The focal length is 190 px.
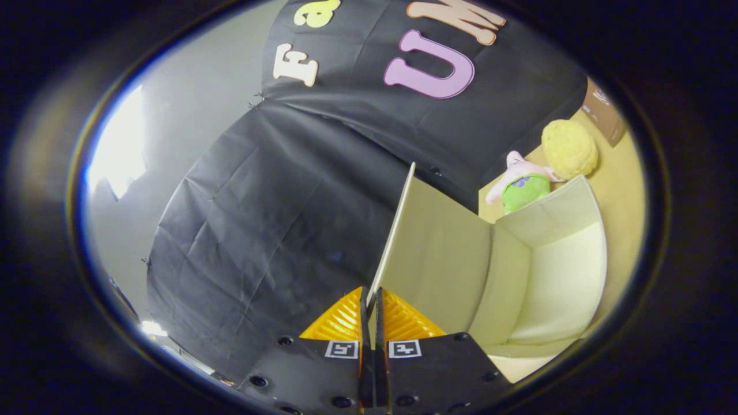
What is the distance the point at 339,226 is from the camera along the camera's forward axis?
0.693 m

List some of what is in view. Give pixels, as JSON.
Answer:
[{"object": "cream storage box", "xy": [554, 276]}, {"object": "yellow table", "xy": [625, 190]}, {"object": "brown cardboard box", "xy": [602, 110]}]

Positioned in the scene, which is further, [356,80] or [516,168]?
[356,80]

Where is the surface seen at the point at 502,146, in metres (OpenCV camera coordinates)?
(0.503, -0.306, 0.569)

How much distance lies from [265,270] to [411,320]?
2.148ft

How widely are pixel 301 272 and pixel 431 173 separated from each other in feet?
2.337

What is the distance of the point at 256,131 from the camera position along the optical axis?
741 millimetres

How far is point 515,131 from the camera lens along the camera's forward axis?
1.591ft

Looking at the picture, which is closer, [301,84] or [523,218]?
[523,218]

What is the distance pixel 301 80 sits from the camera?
2.192 feet

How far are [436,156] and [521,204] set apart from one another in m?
0.494

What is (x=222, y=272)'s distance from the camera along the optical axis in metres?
0.523

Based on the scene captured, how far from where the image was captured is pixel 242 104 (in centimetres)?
77.5

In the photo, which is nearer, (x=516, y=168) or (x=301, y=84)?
(x=516, y=168)

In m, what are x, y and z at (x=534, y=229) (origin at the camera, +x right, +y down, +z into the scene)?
(0.287, 0.029, 0.246)

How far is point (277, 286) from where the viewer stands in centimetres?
56.6

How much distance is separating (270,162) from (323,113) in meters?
0.371

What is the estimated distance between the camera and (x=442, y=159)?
749 millimetres
